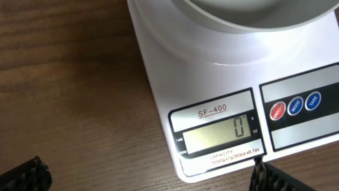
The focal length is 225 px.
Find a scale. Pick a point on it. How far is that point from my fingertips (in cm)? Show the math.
Where the fingertips would meet: pixel (149, 175), depth ≈ 9.5 cm
Scale: pixel (157, 75), depth ≈ 16.8 cm
Ahead = object depth − fingertip depth = 16.8 − 9.5 = 7.3 cm
Right of the fingertips ≈ 0.5 cm
Down from the fingertips ≈ -4.9 cm
Straight-line distance = √(ahead² + right² + down²) = √(7.3² + 0.5² + (-4.9)²) = 8.8 cm
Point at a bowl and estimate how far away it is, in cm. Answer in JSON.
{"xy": [253, 3], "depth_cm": 15.7}
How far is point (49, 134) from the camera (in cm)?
18.9
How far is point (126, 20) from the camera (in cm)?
19.1
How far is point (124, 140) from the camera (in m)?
0.189
